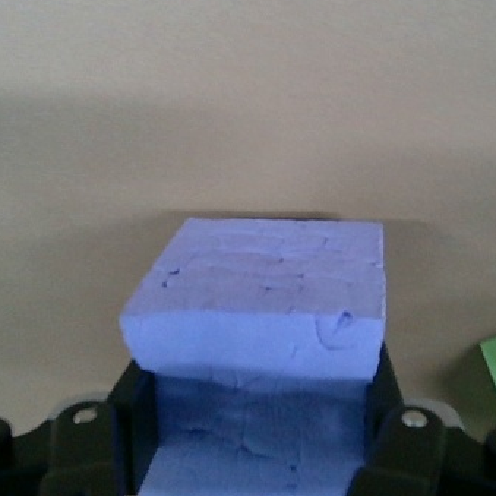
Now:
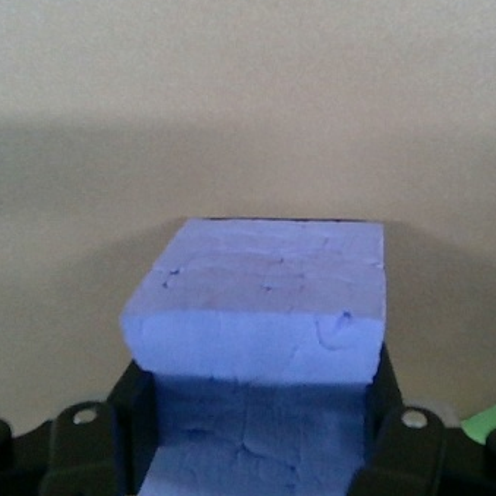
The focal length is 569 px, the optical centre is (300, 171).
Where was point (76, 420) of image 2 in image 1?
on the gripper
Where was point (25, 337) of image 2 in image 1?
[170, 193]
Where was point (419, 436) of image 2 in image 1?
on the gripper
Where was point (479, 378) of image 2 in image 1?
out of view
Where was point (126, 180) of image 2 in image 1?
[296, 39]
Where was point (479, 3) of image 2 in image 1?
out of view
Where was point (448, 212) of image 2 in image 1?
out of view
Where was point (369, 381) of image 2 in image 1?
on the gripper
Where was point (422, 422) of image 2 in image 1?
on the gripper
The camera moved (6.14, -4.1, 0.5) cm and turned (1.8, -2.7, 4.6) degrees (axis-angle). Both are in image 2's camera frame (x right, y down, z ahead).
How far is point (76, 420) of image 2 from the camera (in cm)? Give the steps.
Same point in image 1: it moves with the camera, so can't triangulate
Depth ≈ 11.4 cm
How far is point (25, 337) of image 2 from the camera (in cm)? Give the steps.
Same point in image 1: (170, 193)
Lens distortion: small
With the camera's turn undone = (170, 193) rotated by (-1.8, 2.7, -4.6) degrees = (201, 220)
Parallax in x = 201 - 25 = 176 px
Pixels from centre = 201 - 300 = -99 px
Depth = (focal length × move right - pixels from centre × move ahead) / parallax = (569 × 6.14 - (-99) × 0.5) / 176 = (3493.66 - (-49.5)) / 176 = 3543.16 / 176 = 20.1 cm
